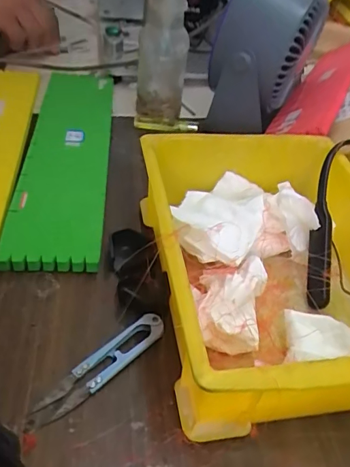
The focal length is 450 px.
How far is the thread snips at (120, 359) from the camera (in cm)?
30.1
